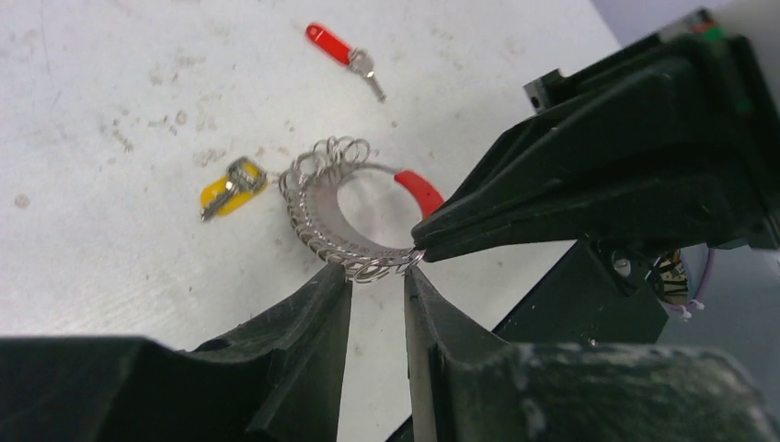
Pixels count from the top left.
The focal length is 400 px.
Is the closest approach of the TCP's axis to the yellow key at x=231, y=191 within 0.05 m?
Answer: No.
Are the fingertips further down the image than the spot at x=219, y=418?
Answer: No.
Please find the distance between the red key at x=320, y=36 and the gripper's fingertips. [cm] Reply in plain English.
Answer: Measured from the fingertips, the red key at x=320, y=36 is 26.9 cm away.
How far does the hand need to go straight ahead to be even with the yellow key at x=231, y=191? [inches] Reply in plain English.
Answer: To be level with the yellow key at x=231, y=191, the gripper must still advance 4.1 in.
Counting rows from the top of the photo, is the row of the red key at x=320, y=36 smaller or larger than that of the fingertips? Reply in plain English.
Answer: The row number is smaller for the red key at x=320, y=36.
